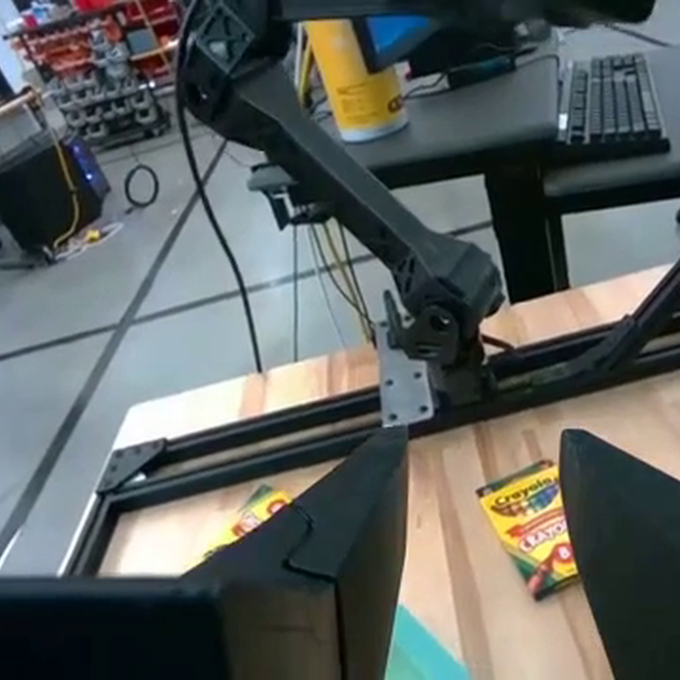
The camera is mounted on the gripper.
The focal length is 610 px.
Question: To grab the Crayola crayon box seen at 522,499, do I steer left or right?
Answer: From what I can see, right.

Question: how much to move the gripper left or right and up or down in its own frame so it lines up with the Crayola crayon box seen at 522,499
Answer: The gripper should go 6.4 centimeters to the right and 23.0 centimeters down.

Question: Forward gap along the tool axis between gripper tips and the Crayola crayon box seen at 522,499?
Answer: Approximately 32.6 centimeters.

